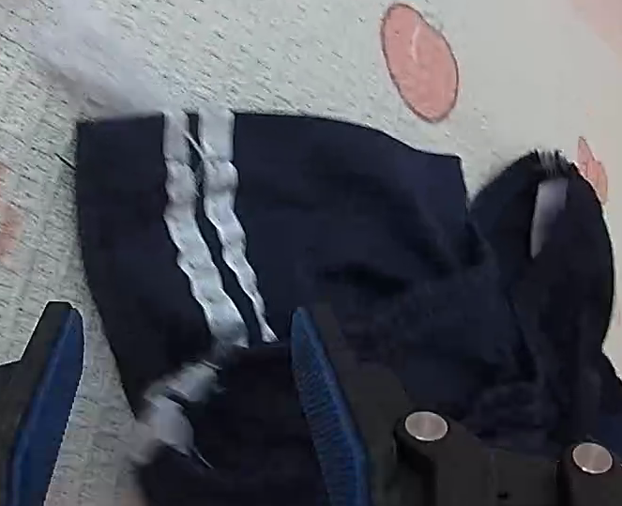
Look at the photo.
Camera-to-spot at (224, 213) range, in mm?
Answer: Approx. 164 mm
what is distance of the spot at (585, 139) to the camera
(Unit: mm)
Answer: Approx. 367 mm
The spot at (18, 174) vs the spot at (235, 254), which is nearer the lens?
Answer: The spot at (18, 174)
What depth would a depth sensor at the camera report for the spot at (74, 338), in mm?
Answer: Approx. 104 mm
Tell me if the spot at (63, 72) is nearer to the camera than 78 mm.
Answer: No
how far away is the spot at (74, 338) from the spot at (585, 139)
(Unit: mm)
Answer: Approx. 367 mm
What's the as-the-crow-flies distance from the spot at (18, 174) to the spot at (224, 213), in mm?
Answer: Approx. 59 mm
